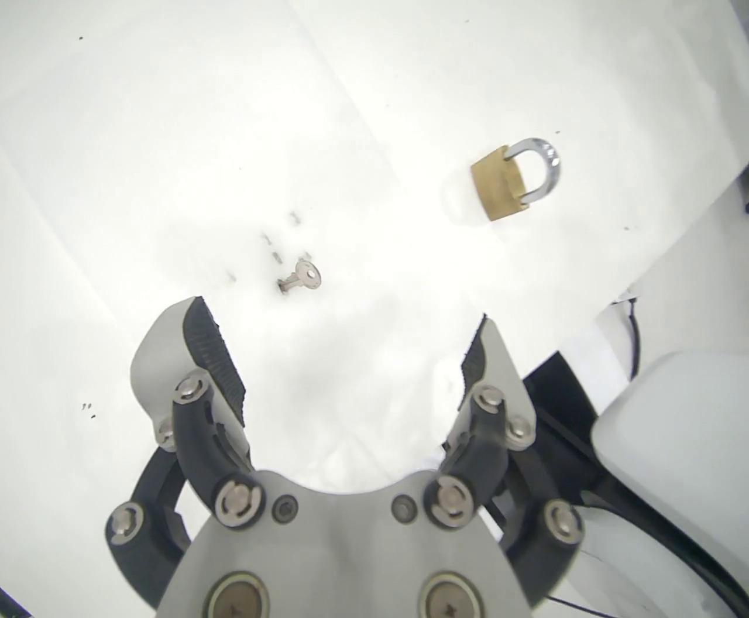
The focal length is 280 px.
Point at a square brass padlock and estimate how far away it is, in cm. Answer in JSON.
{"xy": [499, 184], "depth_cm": 18.9}
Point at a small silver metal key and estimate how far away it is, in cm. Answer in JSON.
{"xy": [302, 277], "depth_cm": 19.0}
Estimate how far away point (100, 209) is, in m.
0.165
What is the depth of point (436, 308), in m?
0.214
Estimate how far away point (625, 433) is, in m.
0.205
